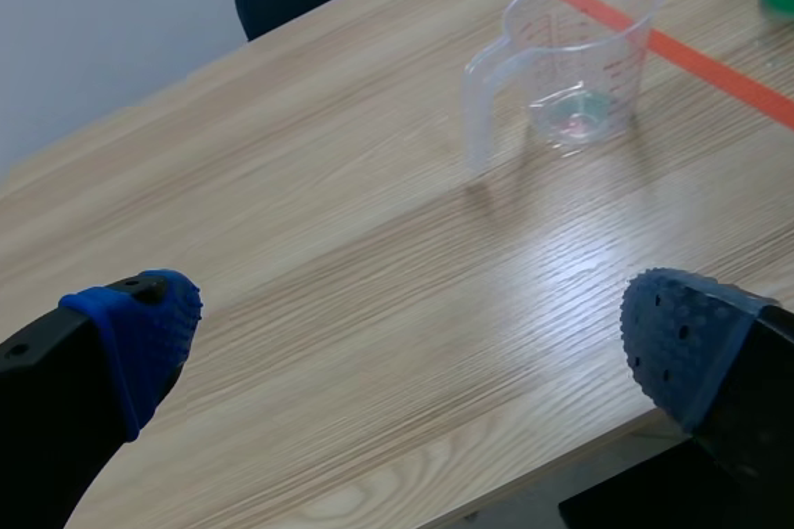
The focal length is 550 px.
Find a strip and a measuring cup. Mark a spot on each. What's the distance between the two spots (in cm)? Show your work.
Strip: pixel (768, 101), depth: about 35.4 cm
Measuring cup: pixel (583, 9), depth: about 37.3 cm
Difference across the image: about 13.4 cm
Depth difference = 37.3 - 35.4 = 1.9 cm
Total distance = sqrt(difference across the image^2 + depth difference^2) = sqrt(13.4^2 + 1.9^2) = 13.5 cm
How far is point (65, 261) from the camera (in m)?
0.501
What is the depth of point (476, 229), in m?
0.369
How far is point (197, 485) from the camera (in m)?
0.321
